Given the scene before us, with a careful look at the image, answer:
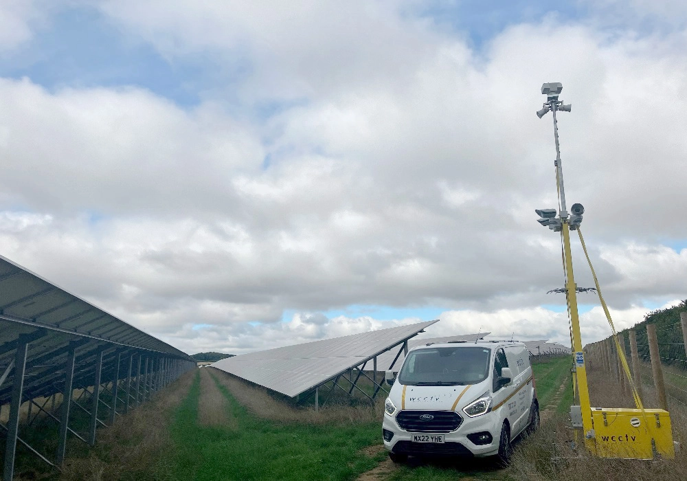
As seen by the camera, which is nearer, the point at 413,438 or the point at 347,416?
the point at 413,438

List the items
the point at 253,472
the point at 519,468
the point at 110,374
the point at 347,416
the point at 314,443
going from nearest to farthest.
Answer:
the point at 519,468 → the point at 253,472 → the point at 314,443 → the point at 347,416 → the point at 110,374

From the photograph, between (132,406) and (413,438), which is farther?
(132,406)

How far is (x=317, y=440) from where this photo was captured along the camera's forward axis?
1285 cm

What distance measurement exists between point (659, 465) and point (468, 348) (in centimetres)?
427

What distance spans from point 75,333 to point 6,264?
210 inches

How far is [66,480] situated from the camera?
9.69 m

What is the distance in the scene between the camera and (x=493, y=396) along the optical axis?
9.38 metres

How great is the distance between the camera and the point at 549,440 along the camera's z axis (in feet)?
29.3

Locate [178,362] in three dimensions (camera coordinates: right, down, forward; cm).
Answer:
(-2120, 1565, 6356)

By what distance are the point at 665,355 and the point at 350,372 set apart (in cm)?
1209

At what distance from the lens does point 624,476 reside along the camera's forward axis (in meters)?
6.75

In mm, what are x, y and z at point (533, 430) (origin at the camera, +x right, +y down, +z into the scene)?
(4538, 4538, 11836)

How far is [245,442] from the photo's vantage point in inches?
520

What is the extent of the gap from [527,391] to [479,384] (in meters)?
3.24

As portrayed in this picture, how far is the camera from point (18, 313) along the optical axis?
7.87 m

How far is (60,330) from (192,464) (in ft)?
13.3

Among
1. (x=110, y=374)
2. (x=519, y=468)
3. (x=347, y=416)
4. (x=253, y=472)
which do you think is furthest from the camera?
(x=110, y=374)

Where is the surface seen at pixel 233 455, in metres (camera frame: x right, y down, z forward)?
(-2.55, 5.01, 11.52)

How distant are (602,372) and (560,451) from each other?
20.4 m

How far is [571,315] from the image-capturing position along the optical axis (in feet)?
27.8

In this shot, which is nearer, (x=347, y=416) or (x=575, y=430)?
(x=575, y=430)

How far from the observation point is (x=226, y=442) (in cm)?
1330
